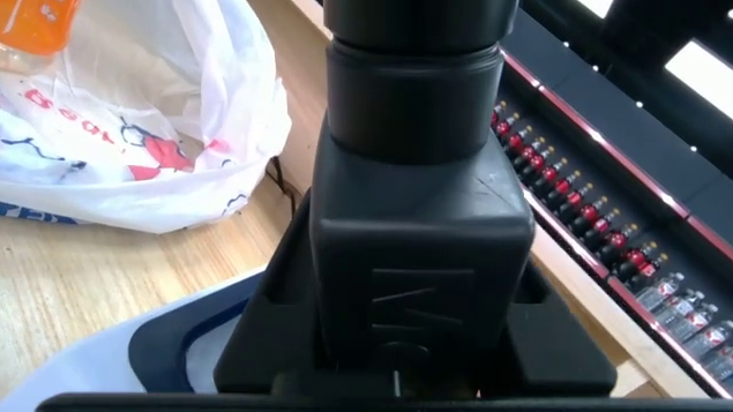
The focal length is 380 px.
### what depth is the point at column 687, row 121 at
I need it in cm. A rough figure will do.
194

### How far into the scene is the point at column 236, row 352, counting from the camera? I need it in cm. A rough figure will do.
7

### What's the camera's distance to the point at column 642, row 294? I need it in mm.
1557

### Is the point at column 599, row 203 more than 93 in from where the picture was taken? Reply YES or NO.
NO

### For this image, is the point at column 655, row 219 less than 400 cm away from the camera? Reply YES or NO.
YES

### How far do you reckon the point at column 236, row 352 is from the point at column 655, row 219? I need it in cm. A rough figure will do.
202

